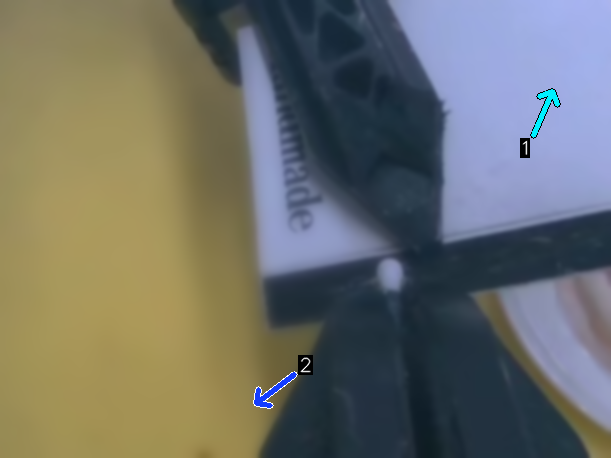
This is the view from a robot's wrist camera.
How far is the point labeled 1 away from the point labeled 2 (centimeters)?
approximately 11.8cm
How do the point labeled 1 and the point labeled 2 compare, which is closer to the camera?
the point labeled 1
